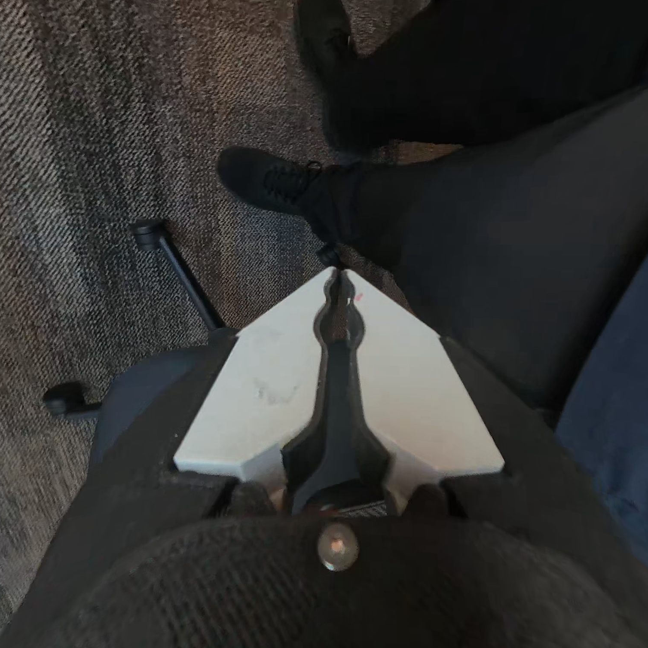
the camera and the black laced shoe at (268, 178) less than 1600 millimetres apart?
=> Yep
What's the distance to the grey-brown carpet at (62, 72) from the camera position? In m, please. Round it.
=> 0.54 metres
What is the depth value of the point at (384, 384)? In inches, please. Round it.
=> 3 inches
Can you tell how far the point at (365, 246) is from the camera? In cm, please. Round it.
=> 49 centimetres
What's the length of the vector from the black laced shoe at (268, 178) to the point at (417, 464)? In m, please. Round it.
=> 0.68 metres
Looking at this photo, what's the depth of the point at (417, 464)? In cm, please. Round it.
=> 7 centimetres
